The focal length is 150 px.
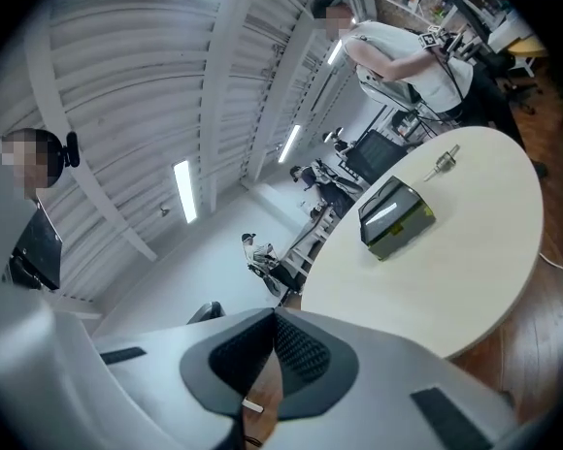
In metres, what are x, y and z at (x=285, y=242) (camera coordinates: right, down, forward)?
(0.114, 0.464, 3.758)

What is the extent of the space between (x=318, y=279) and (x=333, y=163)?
5.20 metres

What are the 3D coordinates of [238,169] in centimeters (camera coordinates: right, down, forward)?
(-108.5, -142.4, 351.2)

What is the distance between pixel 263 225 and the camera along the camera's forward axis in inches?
147.91

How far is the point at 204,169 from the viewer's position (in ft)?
7.62

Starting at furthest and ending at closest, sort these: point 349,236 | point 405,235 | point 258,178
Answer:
point 258,178 → point 349,236 → point 405,235

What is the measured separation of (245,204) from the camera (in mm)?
3830

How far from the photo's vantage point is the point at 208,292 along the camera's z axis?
248.3 cm

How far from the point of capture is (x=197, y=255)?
2.72m

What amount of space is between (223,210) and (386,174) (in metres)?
3.40

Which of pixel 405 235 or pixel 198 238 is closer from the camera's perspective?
pixel 405 235

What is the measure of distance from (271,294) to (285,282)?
0.55 m

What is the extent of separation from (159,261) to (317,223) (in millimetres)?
2992

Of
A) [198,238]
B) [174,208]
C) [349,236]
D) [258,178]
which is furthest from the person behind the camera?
[258,178]

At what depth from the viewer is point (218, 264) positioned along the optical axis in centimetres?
282.3

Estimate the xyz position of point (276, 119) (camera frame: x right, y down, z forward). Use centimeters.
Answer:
(-9.6, -220.2, 270.4)

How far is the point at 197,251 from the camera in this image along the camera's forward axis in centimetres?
276.2

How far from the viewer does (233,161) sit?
311.7 cm

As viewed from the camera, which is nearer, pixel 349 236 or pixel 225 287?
pixel 349 236

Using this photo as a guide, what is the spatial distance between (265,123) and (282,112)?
0.89 m

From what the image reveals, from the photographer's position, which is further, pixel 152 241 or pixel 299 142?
pixel 299 142

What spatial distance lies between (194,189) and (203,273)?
1692 millimetres

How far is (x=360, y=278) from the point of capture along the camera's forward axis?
400mm
